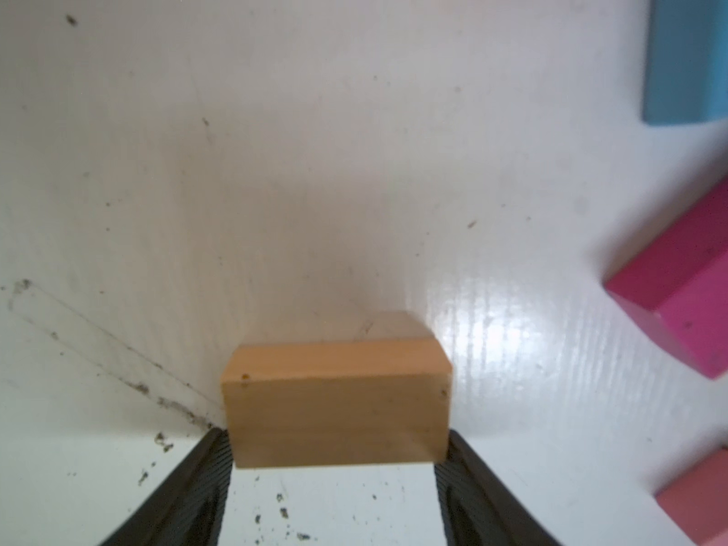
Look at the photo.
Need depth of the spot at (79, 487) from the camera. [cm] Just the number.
9.8

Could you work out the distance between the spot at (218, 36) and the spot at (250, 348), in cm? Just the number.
7.2

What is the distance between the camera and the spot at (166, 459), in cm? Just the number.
9.7

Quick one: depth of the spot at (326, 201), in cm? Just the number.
7.4

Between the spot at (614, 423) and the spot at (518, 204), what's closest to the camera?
spot at (518, 204)

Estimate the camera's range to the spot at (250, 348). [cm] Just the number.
8.4

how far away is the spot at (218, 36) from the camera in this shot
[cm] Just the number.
6.2

